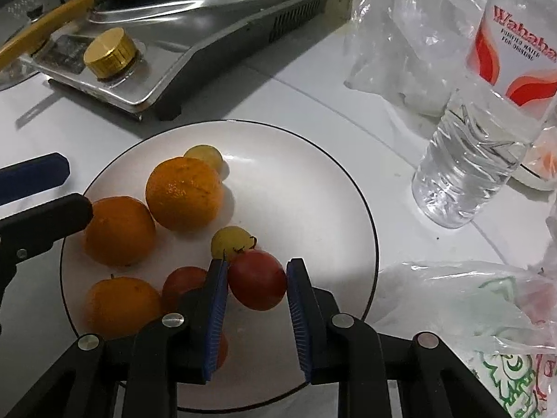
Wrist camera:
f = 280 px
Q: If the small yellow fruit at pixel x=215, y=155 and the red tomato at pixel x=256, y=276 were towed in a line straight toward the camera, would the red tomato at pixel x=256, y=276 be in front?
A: yes
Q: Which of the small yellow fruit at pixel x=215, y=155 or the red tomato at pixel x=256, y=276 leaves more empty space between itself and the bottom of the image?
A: the small yellow fruit
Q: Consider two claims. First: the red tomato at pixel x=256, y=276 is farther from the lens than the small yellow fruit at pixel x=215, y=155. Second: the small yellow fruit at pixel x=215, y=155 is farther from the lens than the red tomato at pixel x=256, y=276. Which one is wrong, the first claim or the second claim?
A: the first claim
